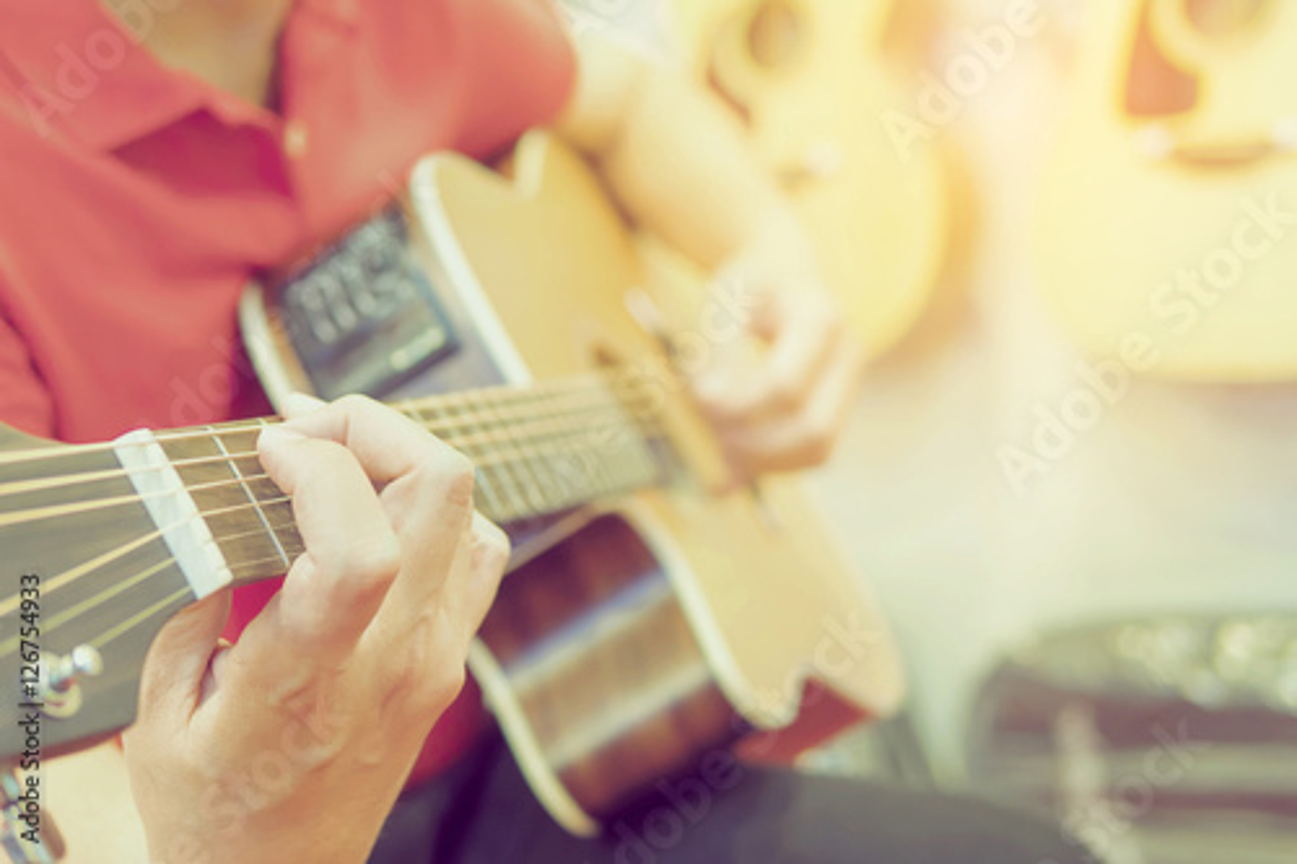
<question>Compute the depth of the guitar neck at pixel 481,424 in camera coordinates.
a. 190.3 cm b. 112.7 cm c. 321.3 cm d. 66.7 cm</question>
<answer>d</answer>
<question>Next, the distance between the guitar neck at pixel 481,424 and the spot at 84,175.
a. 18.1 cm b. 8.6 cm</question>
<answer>a</answer>
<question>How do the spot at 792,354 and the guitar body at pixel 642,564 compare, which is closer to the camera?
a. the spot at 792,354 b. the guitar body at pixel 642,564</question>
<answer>b</answer>
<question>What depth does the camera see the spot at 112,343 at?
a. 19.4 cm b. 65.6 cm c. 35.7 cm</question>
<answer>b</answer>
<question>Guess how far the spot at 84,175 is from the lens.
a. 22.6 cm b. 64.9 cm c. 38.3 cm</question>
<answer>b</answer>
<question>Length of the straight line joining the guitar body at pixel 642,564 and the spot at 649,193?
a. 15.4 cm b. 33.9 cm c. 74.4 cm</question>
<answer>b</answer>
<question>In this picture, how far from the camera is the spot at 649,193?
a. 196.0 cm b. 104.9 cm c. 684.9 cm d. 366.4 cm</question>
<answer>b</answer>
